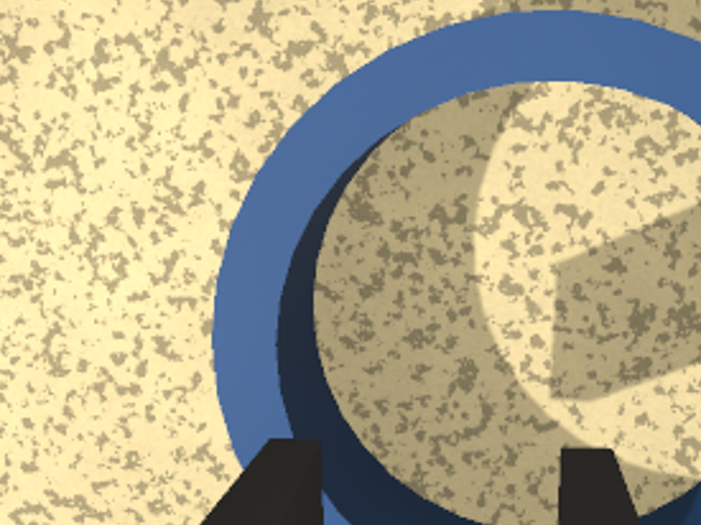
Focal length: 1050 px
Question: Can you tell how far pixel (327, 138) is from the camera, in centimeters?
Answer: It's about 14.0 centimeters away.

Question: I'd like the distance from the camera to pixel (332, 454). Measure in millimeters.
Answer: Pixel (332, 454) sits about 161 millimeters away.

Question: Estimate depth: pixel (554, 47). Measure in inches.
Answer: Its depth is about 5.2 inches.

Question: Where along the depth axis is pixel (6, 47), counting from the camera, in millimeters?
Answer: Somewhere near 171 millimeters.

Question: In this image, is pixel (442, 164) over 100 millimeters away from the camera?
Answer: Yes

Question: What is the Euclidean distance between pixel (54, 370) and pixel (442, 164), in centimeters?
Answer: Straight line: 7.3 centimeters.

